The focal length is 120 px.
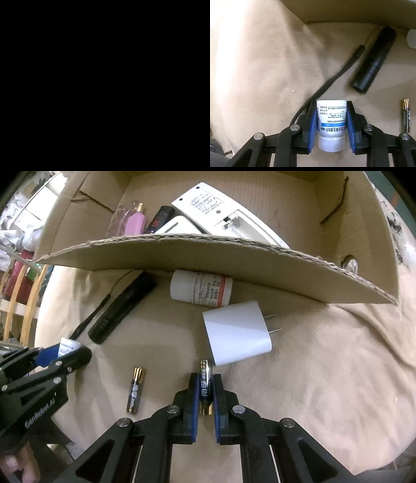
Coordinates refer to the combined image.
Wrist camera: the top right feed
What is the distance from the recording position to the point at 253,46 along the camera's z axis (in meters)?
0.14

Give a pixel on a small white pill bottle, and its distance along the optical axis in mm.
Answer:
[331,124], 95 mm

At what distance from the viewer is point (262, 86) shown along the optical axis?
135 millimetres

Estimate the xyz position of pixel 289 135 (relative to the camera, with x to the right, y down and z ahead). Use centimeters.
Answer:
(-1.5, 3.3, 7.2)

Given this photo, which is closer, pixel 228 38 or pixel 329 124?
pixel 329 124

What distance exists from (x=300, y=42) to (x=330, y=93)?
0.06m

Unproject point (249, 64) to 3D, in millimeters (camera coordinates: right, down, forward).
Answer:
(-81, -22, 140)

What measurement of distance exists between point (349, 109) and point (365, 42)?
74mm

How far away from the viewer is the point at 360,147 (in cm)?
6.3

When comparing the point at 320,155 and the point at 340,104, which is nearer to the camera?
the point at 340,104

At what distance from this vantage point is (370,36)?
0.384 feet

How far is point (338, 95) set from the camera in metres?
0.12

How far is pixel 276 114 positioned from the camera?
0.13m

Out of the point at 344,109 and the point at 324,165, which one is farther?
the point at 324,165

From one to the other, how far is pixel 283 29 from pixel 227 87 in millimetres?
113

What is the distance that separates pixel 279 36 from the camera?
13.4cm

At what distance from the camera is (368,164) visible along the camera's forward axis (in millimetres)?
49

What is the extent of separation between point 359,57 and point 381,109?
2.40 inches
